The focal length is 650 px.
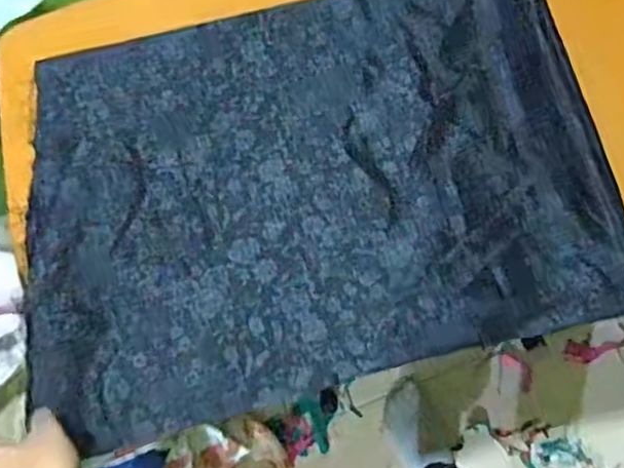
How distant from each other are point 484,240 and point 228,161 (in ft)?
0.87

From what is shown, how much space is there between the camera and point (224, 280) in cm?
64.1

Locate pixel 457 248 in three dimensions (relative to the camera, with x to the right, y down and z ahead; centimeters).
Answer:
(14.0, 1.3, 61.4)

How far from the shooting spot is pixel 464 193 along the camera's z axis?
62.6cm

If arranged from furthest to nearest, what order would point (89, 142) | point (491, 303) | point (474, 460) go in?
point (474, 460) → point (89, 142) → point (491, 303)

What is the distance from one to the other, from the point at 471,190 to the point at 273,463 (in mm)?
818

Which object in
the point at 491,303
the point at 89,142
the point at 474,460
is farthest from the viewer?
the point at 474,460

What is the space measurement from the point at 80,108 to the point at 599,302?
1.817ft

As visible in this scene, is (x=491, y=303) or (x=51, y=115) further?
(x=51, y=115)

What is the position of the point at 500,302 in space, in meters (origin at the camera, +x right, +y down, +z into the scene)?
(0.175, 0.062, 0.600)

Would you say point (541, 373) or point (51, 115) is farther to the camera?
point (541, 373)

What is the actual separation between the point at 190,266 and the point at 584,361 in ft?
2.96

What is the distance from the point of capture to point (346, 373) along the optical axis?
0.61 metres

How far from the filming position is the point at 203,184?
664mm

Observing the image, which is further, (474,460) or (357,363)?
(474,460)

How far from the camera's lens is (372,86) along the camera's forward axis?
66.5 centimetres

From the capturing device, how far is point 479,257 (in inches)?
24.00

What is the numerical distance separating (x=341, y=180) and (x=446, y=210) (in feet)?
0.35

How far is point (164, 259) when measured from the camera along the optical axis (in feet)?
2.15

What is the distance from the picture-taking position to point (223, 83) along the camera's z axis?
0.69 meters

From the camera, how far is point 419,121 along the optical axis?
0.65 meters

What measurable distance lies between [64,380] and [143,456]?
0.39m

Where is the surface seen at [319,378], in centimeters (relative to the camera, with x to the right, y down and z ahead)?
(0.9, 12.7, 60.5)
